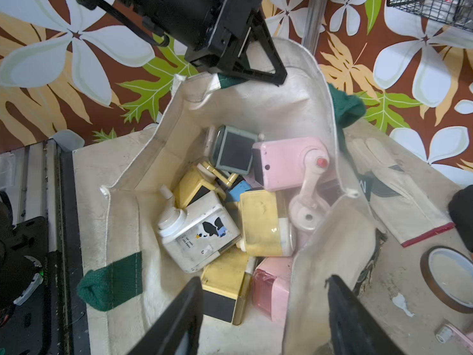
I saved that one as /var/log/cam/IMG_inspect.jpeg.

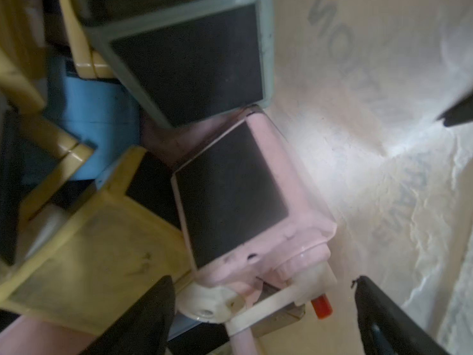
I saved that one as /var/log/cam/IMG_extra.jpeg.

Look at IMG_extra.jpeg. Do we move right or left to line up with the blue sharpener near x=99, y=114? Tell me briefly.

Left, judging by the image.

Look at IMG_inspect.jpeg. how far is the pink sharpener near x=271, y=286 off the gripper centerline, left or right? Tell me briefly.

Probably 6 mm to the right.

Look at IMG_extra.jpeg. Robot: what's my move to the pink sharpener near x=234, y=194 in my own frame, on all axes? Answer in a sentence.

The fingertips need to go 13 mm to the left, 40 mm up and 10 mm forward.

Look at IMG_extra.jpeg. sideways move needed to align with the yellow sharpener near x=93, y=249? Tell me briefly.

Should be 69 mm to the left.

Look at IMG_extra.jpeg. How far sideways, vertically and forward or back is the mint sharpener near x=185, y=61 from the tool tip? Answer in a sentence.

That's 30 mm to the left, 85 mm up and 22 mm forward.

